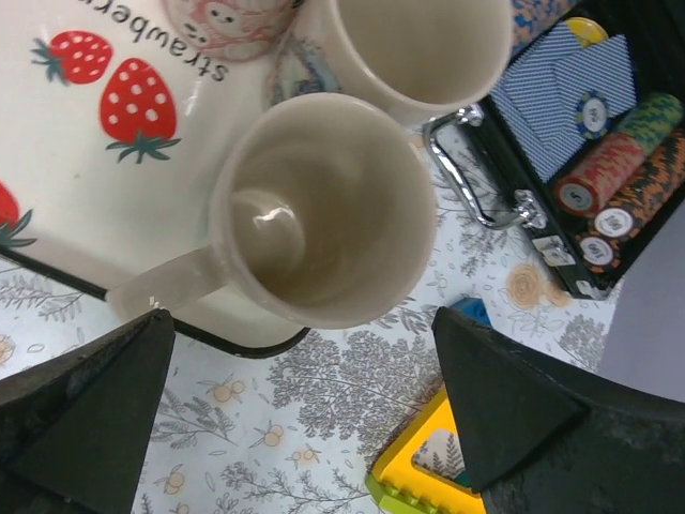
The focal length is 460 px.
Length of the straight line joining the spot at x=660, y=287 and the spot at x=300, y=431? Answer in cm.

37.0 centimetres

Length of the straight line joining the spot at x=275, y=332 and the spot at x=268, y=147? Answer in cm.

14.3 centimetres

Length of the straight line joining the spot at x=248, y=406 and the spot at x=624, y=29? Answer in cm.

44.6 centimetres

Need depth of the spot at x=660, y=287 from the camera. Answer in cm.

45.9 centimetres

